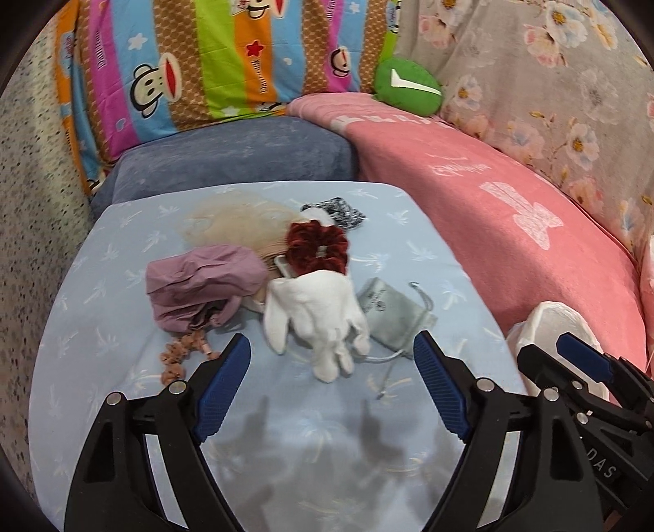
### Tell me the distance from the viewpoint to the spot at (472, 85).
77.0 centimeters, roughly.

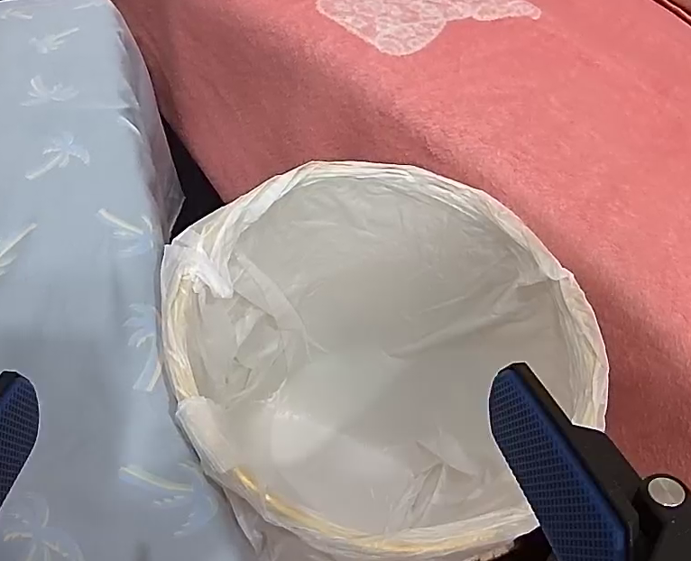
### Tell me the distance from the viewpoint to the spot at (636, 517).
7.1 centimeters, roughly.

